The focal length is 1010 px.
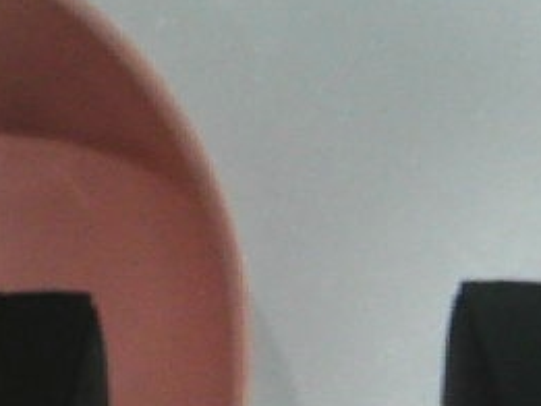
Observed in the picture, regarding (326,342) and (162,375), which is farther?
(326,342)

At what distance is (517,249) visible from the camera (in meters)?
0.215

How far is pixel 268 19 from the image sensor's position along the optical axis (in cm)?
21.0

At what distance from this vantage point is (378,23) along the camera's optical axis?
211 millimetres

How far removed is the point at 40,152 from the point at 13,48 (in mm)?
26

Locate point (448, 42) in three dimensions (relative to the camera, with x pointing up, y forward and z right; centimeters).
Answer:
(3.4, 21.2, 3.8)

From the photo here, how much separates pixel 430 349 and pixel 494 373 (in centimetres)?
12.0

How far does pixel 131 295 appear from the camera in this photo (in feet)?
0.670

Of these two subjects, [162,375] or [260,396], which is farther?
[260,396]

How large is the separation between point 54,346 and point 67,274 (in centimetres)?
11.0

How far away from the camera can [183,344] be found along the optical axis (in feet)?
0.647

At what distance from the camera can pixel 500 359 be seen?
101 mm

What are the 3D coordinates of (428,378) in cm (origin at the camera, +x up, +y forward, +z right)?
(-3.6, 21.8, 3.3)

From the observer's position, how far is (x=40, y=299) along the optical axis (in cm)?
10.7

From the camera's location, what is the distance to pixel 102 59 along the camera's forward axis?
0.180 m

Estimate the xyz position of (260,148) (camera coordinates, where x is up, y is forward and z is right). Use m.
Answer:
(0.012, 0.214, -0.002)

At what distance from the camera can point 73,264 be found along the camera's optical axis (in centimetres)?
20.7

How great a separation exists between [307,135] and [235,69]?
0.068 ft

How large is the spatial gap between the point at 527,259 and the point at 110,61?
0.318 ft
